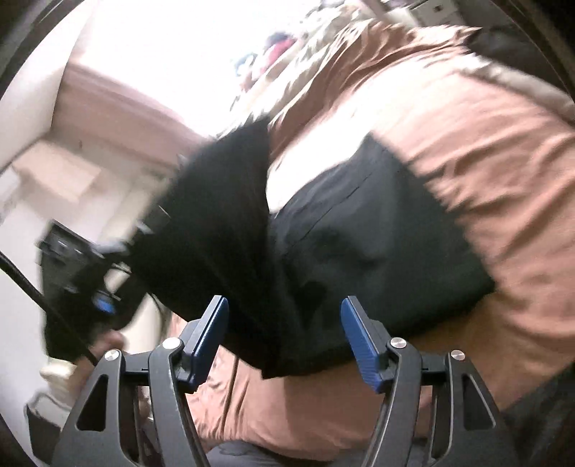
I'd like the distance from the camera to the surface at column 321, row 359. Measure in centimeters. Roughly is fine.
27 cm
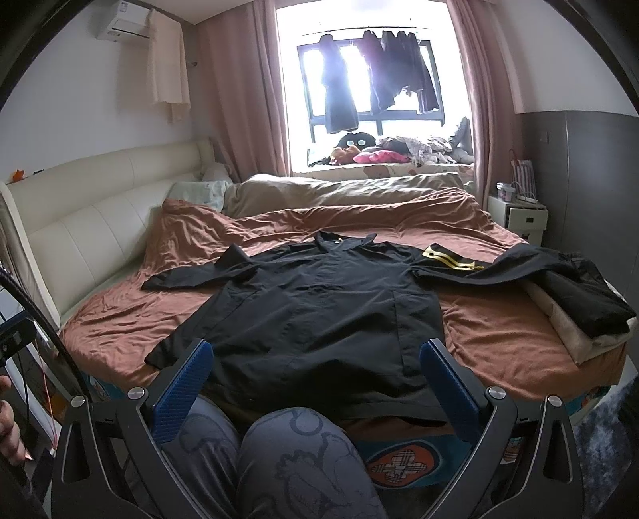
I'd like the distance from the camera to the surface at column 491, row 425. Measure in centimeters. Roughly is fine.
5 cm
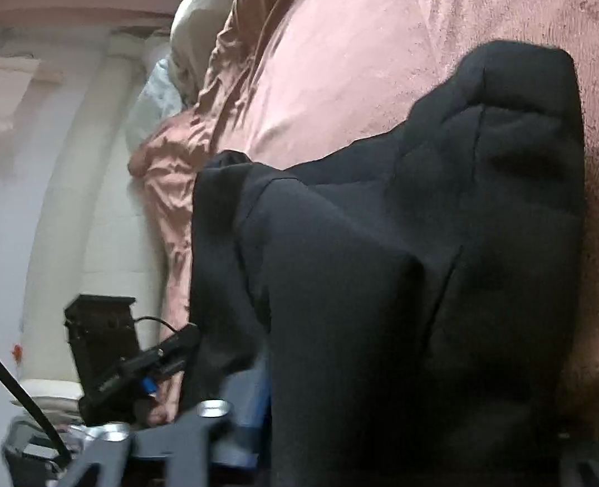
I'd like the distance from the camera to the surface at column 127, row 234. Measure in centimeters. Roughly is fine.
123 cm
